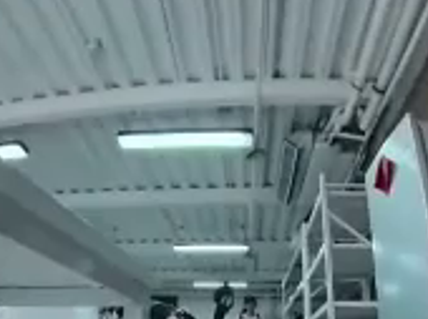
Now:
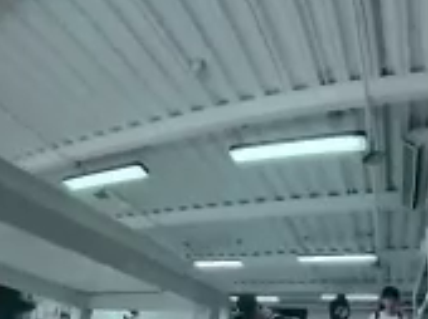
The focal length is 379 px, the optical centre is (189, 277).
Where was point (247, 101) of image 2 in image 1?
[139, 88]
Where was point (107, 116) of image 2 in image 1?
out of view
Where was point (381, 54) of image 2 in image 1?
[276, 57]
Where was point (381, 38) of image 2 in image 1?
[279, 42]
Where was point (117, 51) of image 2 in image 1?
[10, 20]
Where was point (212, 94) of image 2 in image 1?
[104, 76]
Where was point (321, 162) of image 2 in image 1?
[204, 154]
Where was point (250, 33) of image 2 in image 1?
[153, 20]
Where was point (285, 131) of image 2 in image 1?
[174, 122]
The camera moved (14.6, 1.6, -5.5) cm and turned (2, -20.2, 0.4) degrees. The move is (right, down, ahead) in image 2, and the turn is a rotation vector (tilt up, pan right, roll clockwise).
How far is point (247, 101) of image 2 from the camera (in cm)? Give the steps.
Same point in image 1: (139, 88)
Lens distortion: too large to triangulate
Depth ≈ 308.4 cm
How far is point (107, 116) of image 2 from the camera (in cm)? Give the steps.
Same point in image 1: out of view, so can't triangulate
Depth ≈ 360.1 cm
